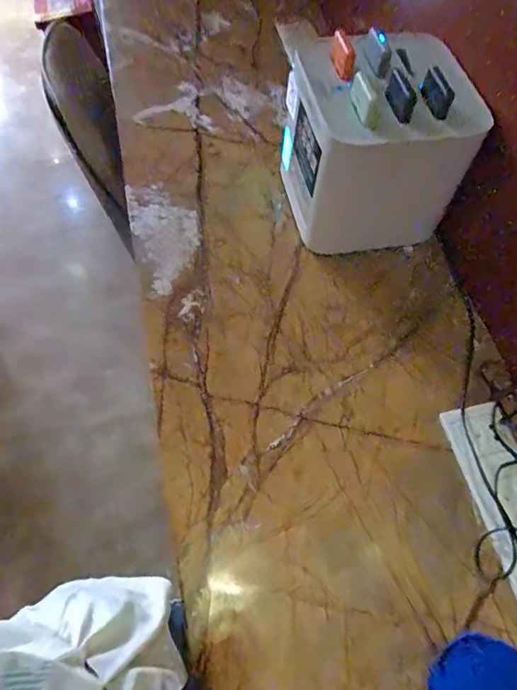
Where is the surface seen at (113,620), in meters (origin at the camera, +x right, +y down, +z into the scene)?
(-0.131, 0.249, 0.441)

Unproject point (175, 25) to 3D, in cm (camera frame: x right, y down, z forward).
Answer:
(-17.2, -66.6, 101.3)

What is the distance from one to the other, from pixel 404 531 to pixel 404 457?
0.095 metres

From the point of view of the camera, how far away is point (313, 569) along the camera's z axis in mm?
580

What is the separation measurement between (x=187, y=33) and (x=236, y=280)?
0.638 meters

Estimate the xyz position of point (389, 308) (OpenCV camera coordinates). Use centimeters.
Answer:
(19.9, -5.6, 74.2)

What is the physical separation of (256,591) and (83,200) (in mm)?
1814

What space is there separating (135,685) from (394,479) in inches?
14.86

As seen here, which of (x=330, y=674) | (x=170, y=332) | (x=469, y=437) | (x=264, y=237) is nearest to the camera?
(x=330, y=674)

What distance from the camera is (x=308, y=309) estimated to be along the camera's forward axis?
0.754 metres

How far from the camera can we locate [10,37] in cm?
201.3

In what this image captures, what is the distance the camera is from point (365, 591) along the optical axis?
572 mm

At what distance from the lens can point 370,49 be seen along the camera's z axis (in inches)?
25.17

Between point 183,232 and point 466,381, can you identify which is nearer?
point 466,381

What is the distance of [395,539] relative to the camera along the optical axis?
596mm

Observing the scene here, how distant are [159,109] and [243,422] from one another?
630 millimetres

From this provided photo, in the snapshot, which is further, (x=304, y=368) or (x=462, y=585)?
(x=304, y=368)

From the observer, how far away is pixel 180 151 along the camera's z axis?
946 millimetres

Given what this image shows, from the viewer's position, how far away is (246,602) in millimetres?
562

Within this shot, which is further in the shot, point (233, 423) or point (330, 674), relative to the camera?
point (233, 423)

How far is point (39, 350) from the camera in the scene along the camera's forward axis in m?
1.559

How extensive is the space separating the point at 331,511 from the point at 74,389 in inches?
45.19

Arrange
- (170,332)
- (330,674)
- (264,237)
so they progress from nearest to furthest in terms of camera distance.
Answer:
(330,674) → (170,332) → (264,237)
